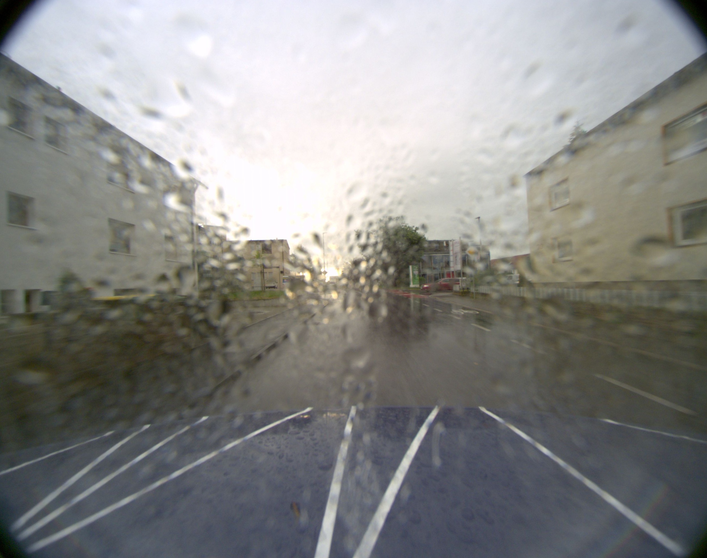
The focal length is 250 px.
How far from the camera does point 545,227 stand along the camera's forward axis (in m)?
13.9

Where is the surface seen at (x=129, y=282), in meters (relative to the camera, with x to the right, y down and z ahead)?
(-9.13, 0.02, 10.09)

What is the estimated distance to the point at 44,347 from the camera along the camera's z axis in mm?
2840

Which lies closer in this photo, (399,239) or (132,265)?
(132,265)

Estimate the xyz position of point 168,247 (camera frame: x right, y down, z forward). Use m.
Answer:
(-9.40, -1.72, 12.53)

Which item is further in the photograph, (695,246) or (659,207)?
(659,207)

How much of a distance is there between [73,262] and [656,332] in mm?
16304

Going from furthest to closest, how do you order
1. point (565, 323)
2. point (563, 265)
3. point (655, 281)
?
1. point (563, 265)
2. point (655, 281)
3. point (565, 323)

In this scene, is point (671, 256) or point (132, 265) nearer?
point (671, 256)

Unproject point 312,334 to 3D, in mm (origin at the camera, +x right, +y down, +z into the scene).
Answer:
(-1309, 1634, 7753)

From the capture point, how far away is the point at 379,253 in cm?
3464

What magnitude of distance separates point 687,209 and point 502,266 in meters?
78.6

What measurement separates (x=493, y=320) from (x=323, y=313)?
9265mm

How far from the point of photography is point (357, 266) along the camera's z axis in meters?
68.0

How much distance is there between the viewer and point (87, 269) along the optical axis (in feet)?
28.1

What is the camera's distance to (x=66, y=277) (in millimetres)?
7920

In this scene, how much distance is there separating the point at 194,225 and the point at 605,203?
2002 centimetres

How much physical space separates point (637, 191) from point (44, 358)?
16039mm

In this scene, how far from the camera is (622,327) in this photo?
628cm

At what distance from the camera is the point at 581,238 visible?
38.2ft

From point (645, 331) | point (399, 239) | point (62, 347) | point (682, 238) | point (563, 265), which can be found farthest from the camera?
point (399, 239)

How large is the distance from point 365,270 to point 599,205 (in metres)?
55.5

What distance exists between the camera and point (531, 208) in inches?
593
